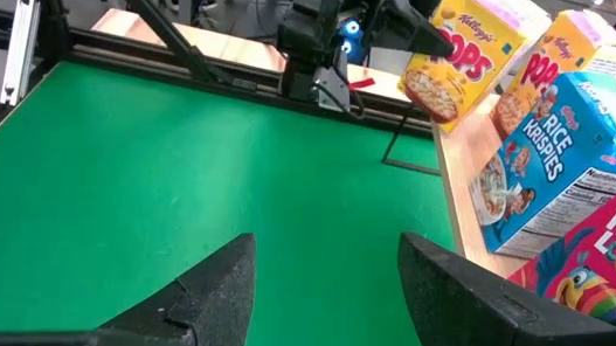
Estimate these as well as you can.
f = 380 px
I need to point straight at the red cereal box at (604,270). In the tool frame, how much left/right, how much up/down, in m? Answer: right by 0.148, then down by 0.052
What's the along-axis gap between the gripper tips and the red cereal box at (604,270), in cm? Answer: 7.3
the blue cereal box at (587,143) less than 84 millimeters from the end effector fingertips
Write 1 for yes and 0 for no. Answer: 0
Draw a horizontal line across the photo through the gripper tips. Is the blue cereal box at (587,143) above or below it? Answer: above
